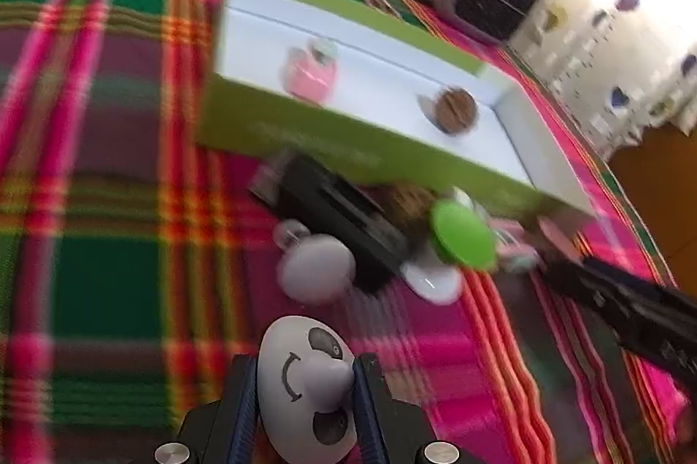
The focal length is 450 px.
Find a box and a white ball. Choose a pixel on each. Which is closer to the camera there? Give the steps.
Box: pixel (375, 133), depth ≈ 18.3 cm
White ball: pixel (318, 265), depth ≈ 14.8 cm
Comparison: 14.8 < 18.3
Answer: white ball
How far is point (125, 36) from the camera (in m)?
0.209
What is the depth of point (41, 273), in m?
0.126
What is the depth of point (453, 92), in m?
0.267
